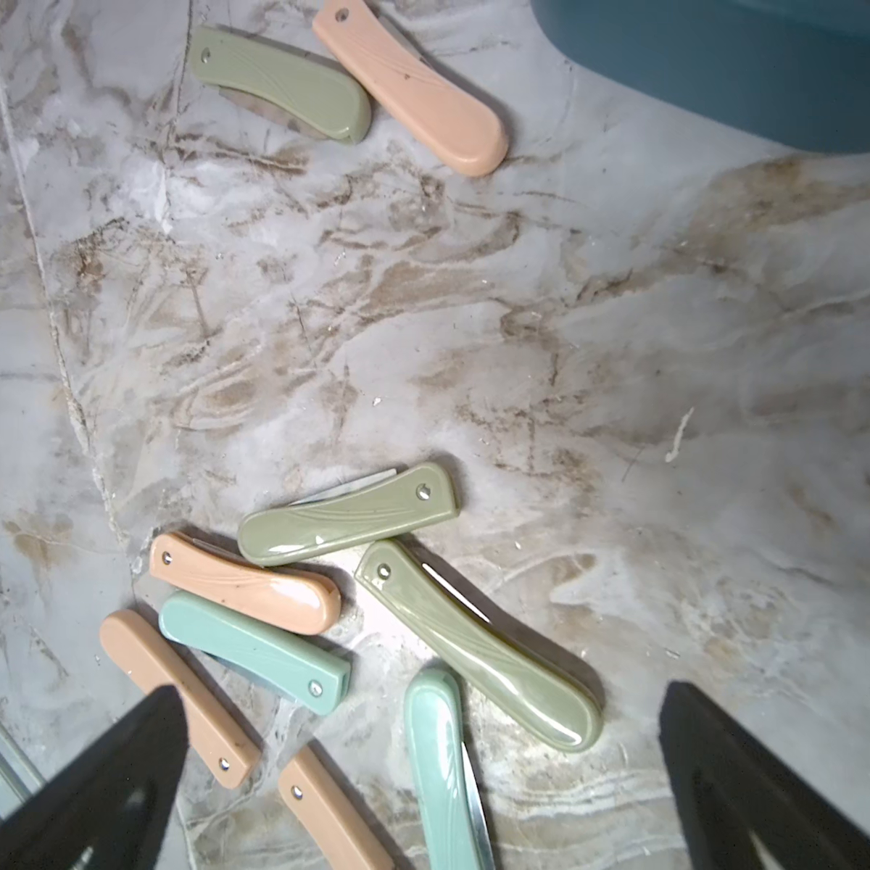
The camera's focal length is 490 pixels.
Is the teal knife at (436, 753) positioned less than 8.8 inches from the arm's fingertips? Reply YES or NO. YES
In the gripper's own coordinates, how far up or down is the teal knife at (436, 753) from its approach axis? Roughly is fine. 9 centimetres down
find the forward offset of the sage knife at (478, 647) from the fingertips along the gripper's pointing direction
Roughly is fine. roughly 6 centimetres
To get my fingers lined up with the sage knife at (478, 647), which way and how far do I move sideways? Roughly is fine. 2 centimetres right
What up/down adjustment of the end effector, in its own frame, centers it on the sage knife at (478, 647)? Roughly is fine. 5 centimetres down
